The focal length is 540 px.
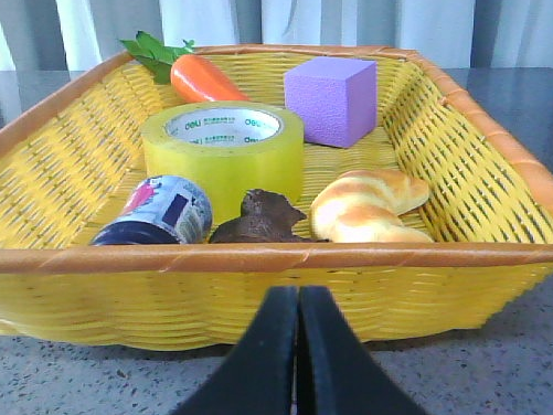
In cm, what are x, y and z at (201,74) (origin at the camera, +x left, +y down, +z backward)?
(6.7, -11.9, -48.7)

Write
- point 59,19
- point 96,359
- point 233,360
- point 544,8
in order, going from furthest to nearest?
1. point 59,19
2. point 544,8
3. point 96,359
4. point 233,360

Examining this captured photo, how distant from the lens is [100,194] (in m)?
0.384

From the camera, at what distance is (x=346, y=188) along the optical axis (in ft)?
1.001

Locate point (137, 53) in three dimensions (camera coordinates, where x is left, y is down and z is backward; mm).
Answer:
(130, -144, -513)

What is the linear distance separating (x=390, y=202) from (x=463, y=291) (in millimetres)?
92

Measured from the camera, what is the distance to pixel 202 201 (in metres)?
0.296

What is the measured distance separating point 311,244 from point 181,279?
0.171ft

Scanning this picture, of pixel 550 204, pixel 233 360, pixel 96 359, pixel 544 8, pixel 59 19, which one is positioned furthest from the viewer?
pixel 59 19

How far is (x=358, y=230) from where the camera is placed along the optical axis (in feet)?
0.894

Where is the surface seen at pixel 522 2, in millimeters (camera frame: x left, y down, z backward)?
(-313, -261, -680)

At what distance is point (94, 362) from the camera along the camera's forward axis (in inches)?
10.37

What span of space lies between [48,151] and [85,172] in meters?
0.036

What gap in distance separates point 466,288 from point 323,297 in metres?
0.138

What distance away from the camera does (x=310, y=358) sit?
0.085 metres

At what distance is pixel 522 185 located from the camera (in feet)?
0.845

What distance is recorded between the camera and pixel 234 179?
33.2cm

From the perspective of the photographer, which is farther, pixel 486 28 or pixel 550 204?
pixel 486 28

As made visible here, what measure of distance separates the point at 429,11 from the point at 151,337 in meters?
0.599

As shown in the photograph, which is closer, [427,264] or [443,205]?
[427,264]

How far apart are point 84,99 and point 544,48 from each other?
0.594m

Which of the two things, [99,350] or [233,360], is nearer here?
[233,360]

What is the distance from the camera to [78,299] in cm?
22.5
